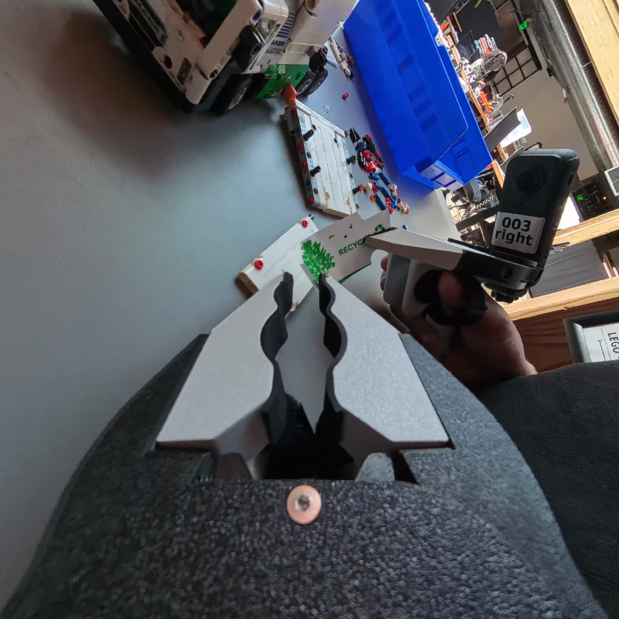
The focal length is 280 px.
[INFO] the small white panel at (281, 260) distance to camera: 18.5 cm
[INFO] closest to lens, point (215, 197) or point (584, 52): point (215, 197)
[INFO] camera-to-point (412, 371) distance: 8.2 cm
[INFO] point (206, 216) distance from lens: 16.2 cm
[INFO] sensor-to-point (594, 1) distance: 438.3 cm
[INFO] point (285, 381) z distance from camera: 16.7 cm
